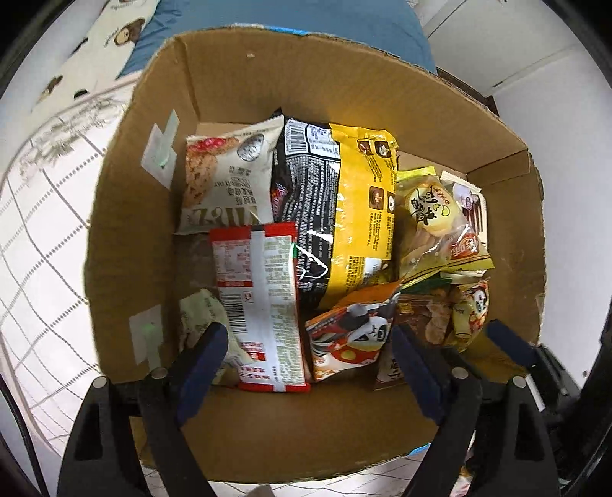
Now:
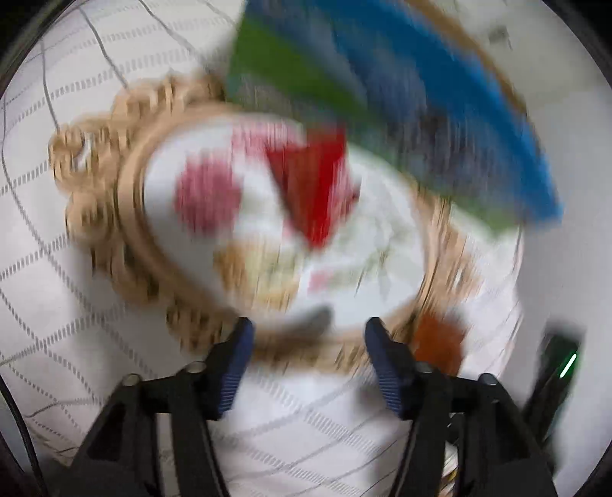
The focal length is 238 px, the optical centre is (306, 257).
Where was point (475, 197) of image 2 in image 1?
hidden
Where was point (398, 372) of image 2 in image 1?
on the gripper
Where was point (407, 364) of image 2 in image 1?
on the gripper
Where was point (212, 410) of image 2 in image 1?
on the gripper
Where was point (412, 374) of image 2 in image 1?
on the gripper
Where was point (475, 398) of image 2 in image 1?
on the gripper
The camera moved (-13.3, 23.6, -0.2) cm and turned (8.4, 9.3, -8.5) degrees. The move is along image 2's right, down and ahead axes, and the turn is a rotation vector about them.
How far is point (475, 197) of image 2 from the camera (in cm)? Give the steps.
In image 1: hidden, so can't triangulate
Depth ~ 20.7 cm
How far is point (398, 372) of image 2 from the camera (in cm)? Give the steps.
In image 1: it moves with the camera, so can't triangulate
Depth ~ 7.2 cm
